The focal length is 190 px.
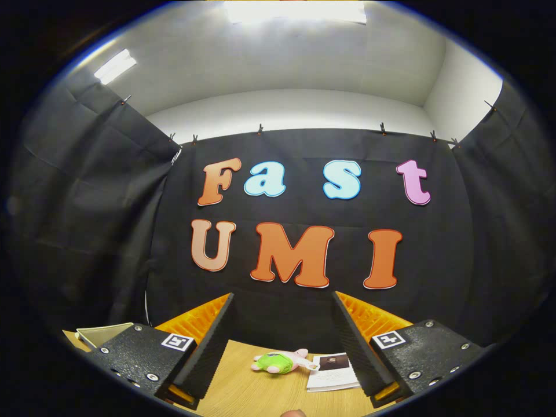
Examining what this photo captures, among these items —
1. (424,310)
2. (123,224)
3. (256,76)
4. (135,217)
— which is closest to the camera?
(424,310)

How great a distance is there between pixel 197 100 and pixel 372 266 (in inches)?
121.14

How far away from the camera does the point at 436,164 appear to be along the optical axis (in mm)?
807

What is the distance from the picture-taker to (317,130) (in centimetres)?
110.1

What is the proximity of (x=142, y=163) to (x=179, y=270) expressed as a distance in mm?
853

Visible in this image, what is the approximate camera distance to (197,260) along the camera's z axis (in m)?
0.940

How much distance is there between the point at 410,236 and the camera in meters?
0.712

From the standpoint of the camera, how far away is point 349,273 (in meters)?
0.726

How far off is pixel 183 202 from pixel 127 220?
40.5cm

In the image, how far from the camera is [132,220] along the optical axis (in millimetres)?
924

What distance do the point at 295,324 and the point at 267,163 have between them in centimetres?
97.2

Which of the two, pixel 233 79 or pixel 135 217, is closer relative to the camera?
pixel 135 217

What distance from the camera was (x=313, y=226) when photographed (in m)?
0.851

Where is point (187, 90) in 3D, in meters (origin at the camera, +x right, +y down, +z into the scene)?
(-1.294, -1.946, 1.952)

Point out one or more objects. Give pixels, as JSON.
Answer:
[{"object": "light wooden tabletop", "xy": [249, 394]}]

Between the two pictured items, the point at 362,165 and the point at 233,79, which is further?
the point at 233,79

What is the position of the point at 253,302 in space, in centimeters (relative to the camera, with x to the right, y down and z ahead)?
(-11.5, 49.5, 77.1)

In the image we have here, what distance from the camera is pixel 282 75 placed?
175.2 cm
